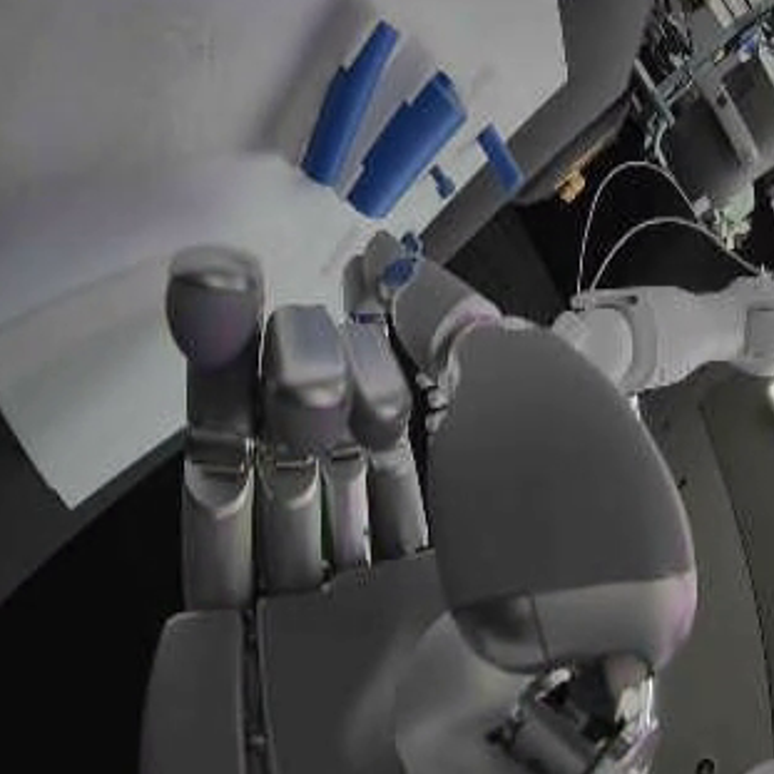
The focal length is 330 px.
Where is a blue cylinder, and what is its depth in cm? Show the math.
Location: (411, 138)
Edge pixels: (385, 128), (427, 163)
Apparent size = sqrt((427 - 385)**2 + (163 - 128)**2) = 55 px
Real size ~ 2.2 cm
Distance = focal length * real size / apparent size = 330 * 2.2 / 55 = 13.2 cm
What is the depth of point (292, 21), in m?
0.07
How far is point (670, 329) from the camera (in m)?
0.38
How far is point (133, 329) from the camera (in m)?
0.12
